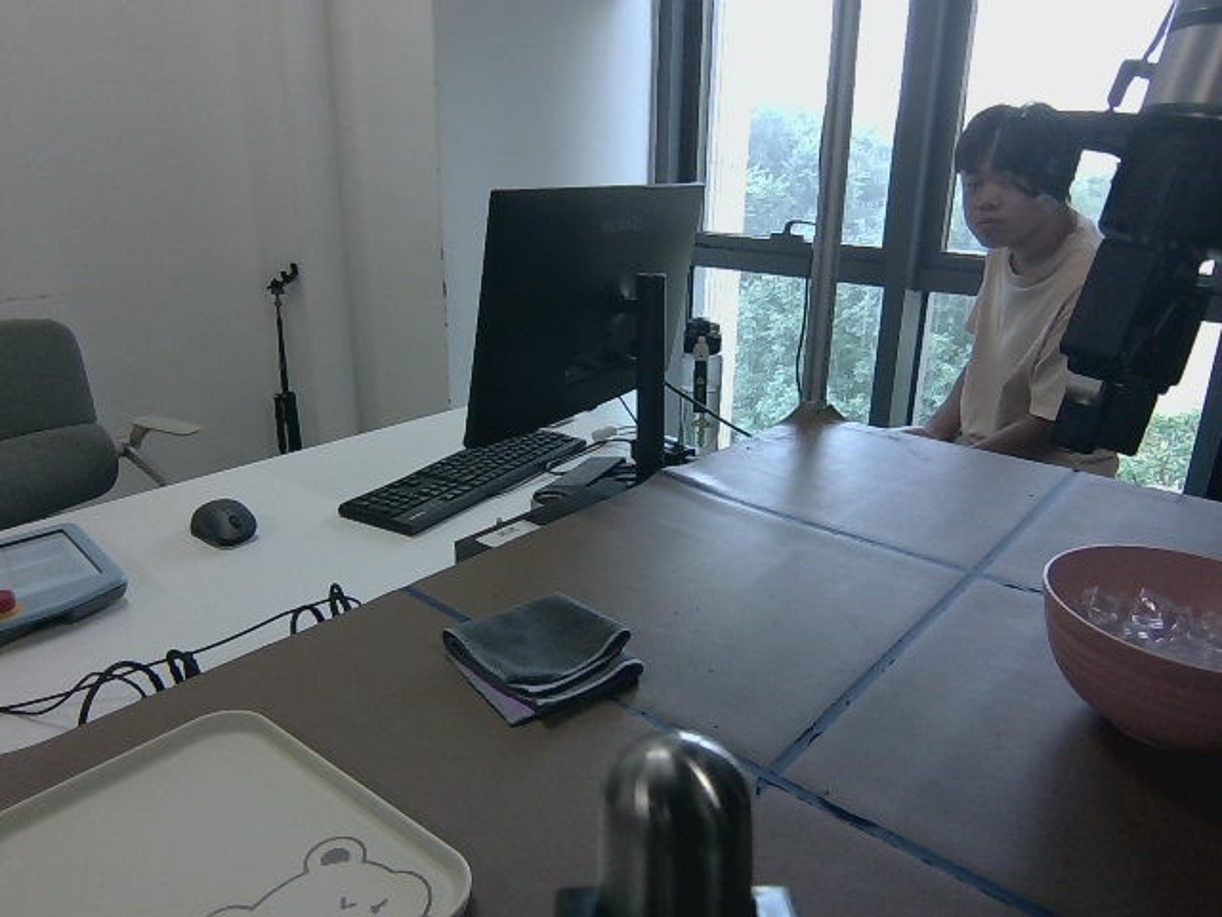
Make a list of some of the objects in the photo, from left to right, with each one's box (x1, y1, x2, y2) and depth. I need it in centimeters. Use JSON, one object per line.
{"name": "white tray", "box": [0, 711, 470, 917], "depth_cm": 55.4}
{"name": "gray office chair", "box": [0, 319, 199, 529], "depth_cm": 192.8}
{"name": "black computer mouse", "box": [189, 499, 258, 548], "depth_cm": 116.9}
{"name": "black keyboard", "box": [338, 430, 586, 535], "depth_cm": 130.8}
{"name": "gray cloth", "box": [443, 594, 630, 697], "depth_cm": 72.2}
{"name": "black computer monitor", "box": [464, 183, 703, 447], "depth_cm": 118.7}
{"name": "pink bowl", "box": [1044, 546, 1222, 755], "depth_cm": 57.3}

